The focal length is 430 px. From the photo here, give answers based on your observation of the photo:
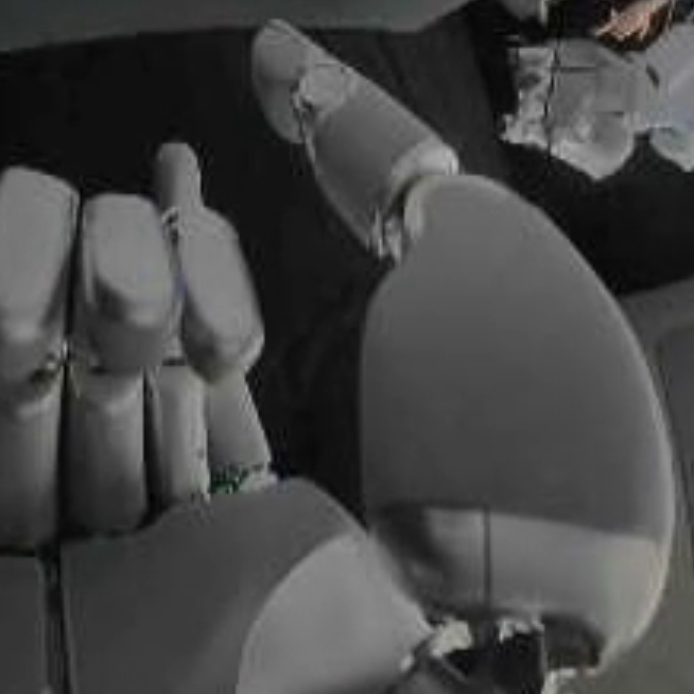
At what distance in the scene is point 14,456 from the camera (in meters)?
0.069

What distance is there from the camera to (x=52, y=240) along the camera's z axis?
0.199ft

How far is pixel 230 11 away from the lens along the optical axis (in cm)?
28.1

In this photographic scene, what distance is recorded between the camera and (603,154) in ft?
1.154

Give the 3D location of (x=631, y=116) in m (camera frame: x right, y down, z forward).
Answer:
(0.284, -0.161, 0.348)

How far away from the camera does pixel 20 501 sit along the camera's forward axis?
0.228 ft

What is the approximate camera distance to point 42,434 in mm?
74

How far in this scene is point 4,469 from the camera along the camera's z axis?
68 millimetres

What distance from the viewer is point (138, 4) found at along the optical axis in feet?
0.648

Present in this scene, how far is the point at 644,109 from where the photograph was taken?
1.119 feet

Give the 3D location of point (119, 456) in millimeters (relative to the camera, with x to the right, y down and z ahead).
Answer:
(-48, 21, 85)
